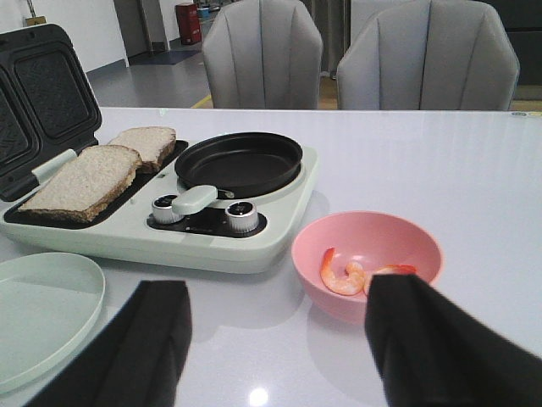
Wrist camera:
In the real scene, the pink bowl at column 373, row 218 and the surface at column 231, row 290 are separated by 16.3cm, point to point.
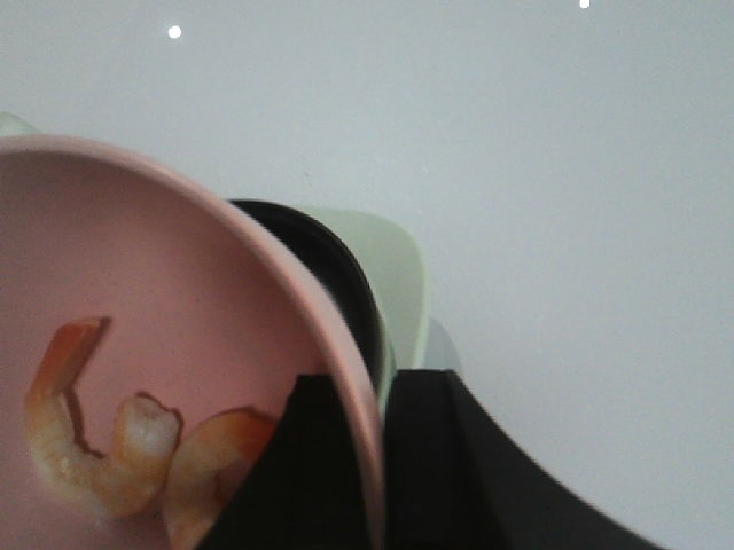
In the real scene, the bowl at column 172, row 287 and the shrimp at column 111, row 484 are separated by 5.6cm, point to point.
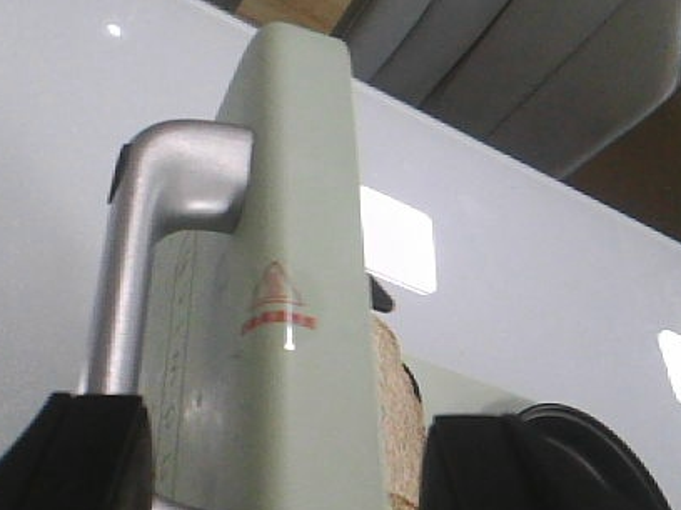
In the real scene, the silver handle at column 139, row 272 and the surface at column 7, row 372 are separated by 28.0cm, point to point.
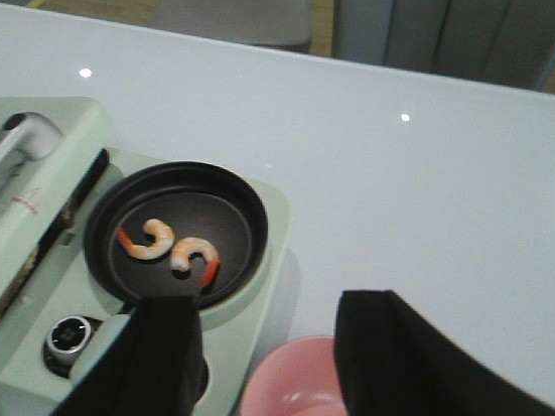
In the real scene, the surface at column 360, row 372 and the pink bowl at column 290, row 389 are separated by 31.9cm, point to point.
